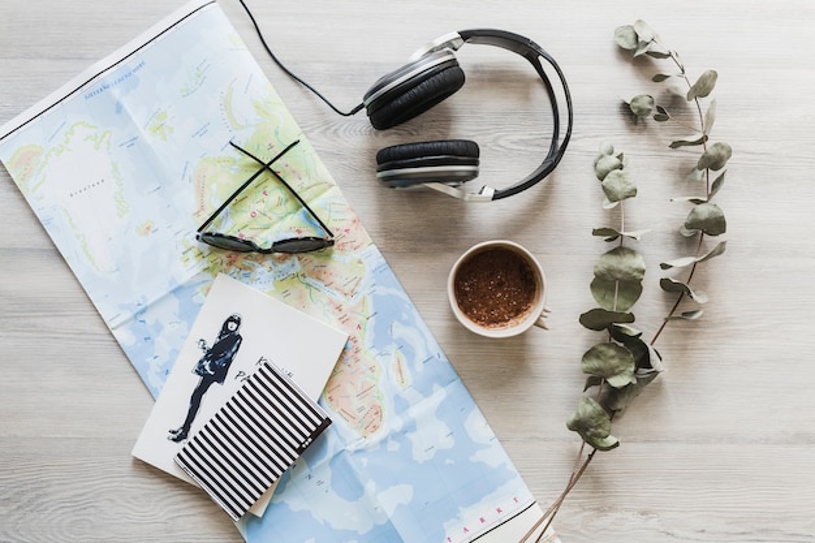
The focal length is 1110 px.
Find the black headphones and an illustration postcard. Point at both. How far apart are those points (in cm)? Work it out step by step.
Black headphones: at (435, 89), depth ≈ 96.8 cm
Illustration postcard: at (232, 361), depth ≈ 102.4 cm
Offset across the image ≈ 30.4 cm
Depth offset = 102.4 - 96.8 = 5.6 cm
Total distance = √(offset across the image² + depth offset²) = √(30.4² + 5.6²) = 30.9 cm
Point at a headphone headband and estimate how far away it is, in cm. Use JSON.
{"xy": [535, 61], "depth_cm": 100.6}
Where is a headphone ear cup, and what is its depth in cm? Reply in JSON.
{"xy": [428, 163], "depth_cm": 96.8}
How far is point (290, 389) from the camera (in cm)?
101.1
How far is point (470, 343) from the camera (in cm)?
102.6
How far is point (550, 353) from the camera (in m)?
1.028
